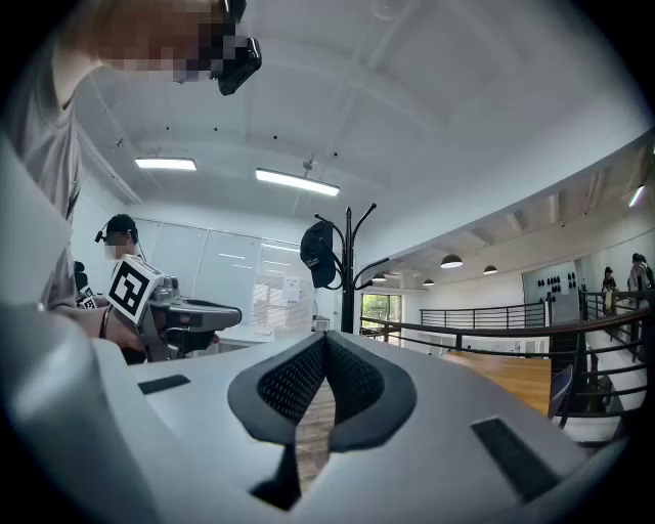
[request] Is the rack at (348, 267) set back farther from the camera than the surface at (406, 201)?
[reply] No.
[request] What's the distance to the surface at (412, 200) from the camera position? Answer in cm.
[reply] 226.2 cm.
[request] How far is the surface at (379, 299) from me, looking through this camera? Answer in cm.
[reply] 634.9 cm.
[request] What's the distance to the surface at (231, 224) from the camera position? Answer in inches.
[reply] 108.7 in.
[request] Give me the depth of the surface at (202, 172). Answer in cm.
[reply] 232.8 cm.
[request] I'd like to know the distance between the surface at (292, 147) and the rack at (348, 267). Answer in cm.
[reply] 260.0 cm.
